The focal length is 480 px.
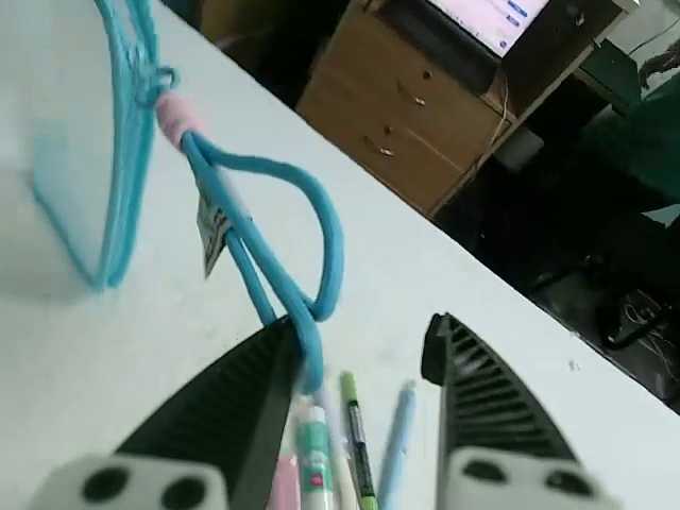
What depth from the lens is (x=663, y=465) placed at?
1.822 feet

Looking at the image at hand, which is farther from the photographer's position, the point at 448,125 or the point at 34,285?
the point at 448,125

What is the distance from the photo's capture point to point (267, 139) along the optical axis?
552mm

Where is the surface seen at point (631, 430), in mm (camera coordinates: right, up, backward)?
(332, -207, -567)

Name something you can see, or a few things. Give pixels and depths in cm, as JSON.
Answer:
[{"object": "green pen", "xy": [356, 446], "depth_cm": 38.7}, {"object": "blue pen", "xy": [396, 446], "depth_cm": 40.9}, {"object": "wooden drawer cabinet", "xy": [414, 97], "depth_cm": 135.8}]

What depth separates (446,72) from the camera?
4.214 feet

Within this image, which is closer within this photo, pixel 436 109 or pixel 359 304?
pixel 359 304

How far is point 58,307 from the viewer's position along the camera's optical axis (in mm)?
347

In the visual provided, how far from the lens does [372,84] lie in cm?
137.5

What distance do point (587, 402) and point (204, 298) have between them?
449 mm

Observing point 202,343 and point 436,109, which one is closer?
point 202,343

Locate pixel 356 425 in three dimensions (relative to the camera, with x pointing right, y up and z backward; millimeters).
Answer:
(5, -141, -397)

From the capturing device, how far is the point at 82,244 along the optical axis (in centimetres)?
38.2

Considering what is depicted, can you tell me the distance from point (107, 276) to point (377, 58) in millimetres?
1135

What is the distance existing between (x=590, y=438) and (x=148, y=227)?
50.4 centimetres

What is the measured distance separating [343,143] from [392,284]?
108.1cm

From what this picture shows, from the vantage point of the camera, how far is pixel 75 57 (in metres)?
0.46

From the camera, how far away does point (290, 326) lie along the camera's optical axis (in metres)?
0.12
